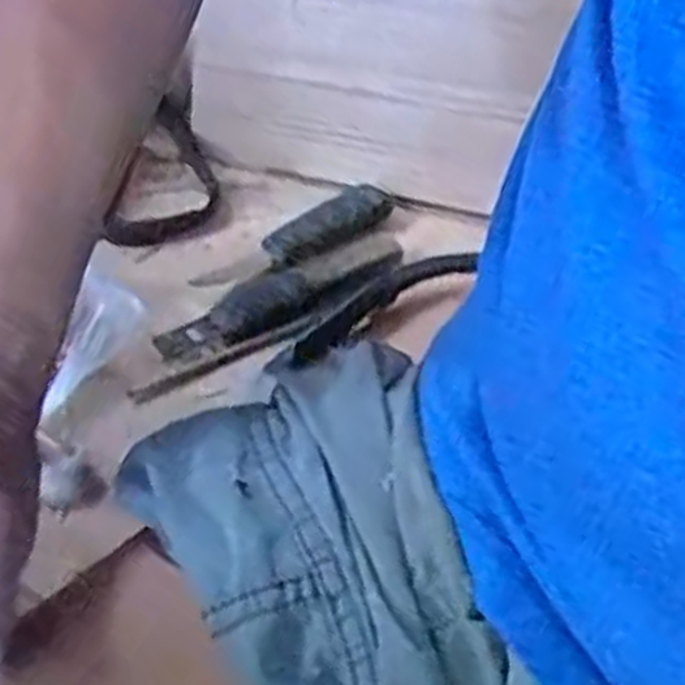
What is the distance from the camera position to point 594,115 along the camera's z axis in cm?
25.7

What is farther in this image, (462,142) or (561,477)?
(462,142)

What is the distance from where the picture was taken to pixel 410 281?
0.612 meters

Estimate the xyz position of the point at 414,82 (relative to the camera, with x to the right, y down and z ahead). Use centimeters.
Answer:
(4.6, -16.8, 68.2)

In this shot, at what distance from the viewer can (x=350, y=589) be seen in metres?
0.318

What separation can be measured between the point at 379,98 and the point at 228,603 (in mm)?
445

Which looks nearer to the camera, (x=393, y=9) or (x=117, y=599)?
(x=117, y=599)

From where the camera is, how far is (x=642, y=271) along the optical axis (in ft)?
0.799

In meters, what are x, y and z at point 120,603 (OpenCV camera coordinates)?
(-0.074, 0.087, 0.335)

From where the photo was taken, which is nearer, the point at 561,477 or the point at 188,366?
the point at 561,477

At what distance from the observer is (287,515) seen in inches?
13.24

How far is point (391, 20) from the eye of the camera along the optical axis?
2.203ft

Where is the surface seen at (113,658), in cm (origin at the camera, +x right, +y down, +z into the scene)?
(-7.3, 10.1, 32.2)

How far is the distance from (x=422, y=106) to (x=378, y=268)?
131mm

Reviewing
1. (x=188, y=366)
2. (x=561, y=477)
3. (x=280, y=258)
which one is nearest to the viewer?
(x=561, y=477)

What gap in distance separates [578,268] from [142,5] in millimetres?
200

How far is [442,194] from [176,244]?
0.613 ft

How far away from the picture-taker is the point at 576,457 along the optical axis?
0.860 feet

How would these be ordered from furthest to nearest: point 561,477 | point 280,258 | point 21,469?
point 280,258
point 21,469
point 561,477

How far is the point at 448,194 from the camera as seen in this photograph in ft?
2.327

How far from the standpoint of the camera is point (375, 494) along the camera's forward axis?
339 millimetres

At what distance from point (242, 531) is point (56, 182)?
0.139 metres

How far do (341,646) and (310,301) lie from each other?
313 millimetres
